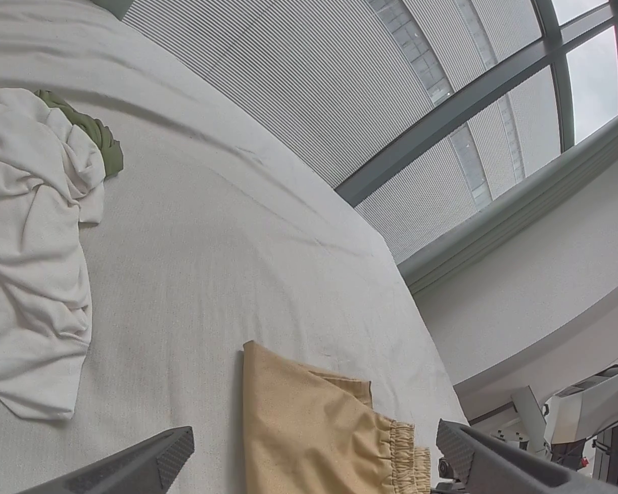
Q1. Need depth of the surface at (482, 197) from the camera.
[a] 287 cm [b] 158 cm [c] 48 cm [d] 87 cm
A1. [b]

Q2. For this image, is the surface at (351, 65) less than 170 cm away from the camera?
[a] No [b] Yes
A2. [b]

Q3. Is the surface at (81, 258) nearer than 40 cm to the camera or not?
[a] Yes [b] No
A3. [a]

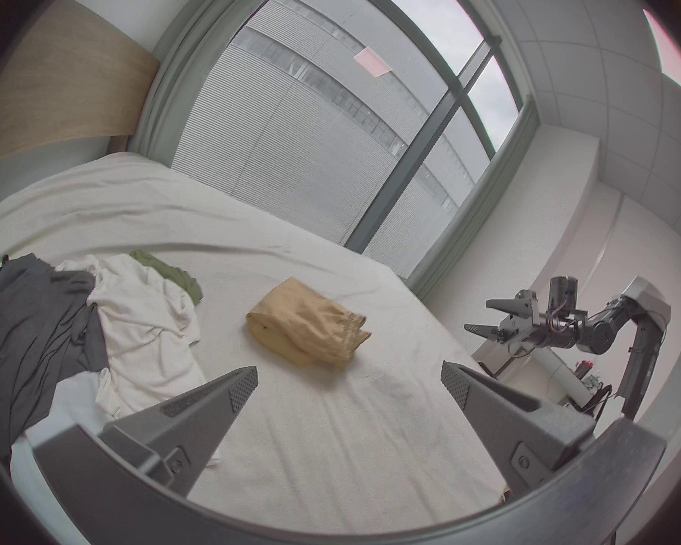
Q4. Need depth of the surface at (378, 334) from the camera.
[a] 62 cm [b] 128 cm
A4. [a]

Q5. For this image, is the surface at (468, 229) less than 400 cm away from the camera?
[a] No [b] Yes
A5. [b]

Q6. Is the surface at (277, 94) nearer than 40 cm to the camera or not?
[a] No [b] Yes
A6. [a]

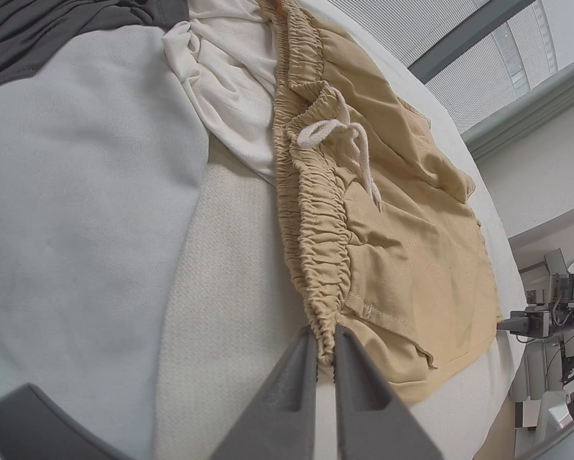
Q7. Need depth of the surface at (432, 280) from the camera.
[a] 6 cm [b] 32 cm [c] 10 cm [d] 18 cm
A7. [d]

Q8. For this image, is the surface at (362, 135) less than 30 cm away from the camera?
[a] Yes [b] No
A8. [a]

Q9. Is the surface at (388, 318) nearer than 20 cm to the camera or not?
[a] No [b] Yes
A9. [b]

